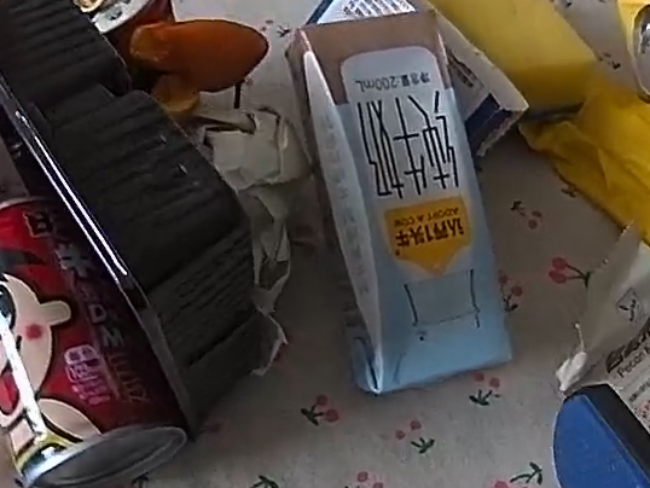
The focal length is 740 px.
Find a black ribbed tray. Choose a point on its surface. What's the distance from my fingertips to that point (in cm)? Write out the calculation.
Where the fingertips would meet: pixel (248, 373), depth: about 13.1 cm
Black ribbed tray: pixel (167, 228), depth: about 15.5 cm
Ahead = object depth - fingertip depth = 15.5 - 13.1 = 2.4 cm
Right of the fingertips: about -1.7 cm
Down from the fingertips: about -2.5 cm
Distance = sqrt(ahead^2 + right^2 + down^2) = sqrt(2.4^2 + (-1.7)^2 + (-2.5)^2) = 3.9 cm
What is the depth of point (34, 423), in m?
0.189
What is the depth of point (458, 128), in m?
0.231
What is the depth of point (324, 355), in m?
0.252
